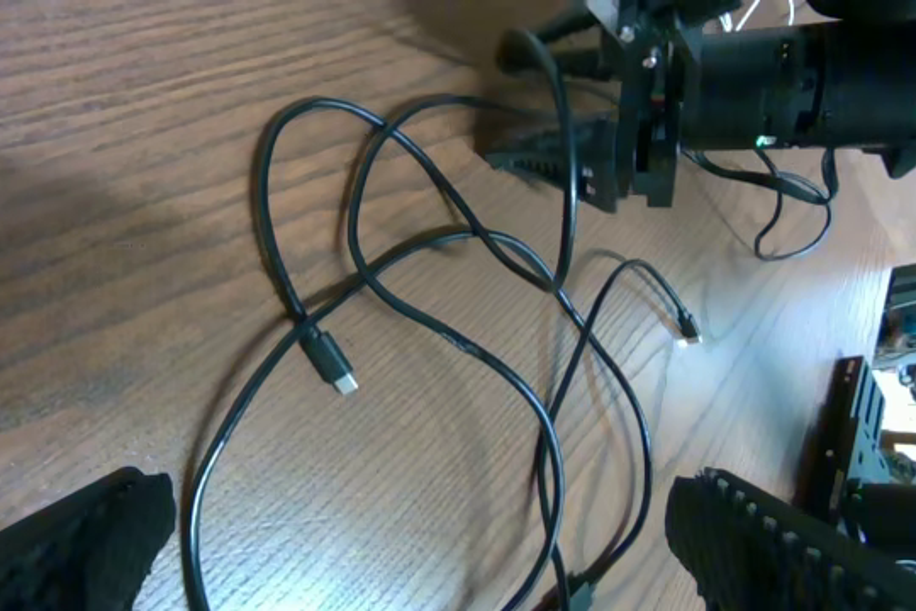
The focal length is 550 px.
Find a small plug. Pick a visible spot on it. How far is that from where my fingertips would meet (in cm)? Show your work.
Where the fingertips would meet: at (419, 501), depth ≈ 9.5 cm
Small plug: at (324, 353), depth ≈ 22.7 cm
Ahead = object depth - fingertip depth = 22.7 - 9.5 = 13.2 cm
Right of the fingertips ≈ -4.0 cm
Down from the fingertips ≈ -1.4 cm
Straight-line distance = √(ahead² + right² + down²) = √(13.2² + (-4.0)² + (-1.4)²) = 13.9 cm
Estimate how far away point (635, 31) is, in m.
0.23
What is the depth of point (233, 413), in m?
0.20
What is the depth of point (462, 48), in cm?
33.2
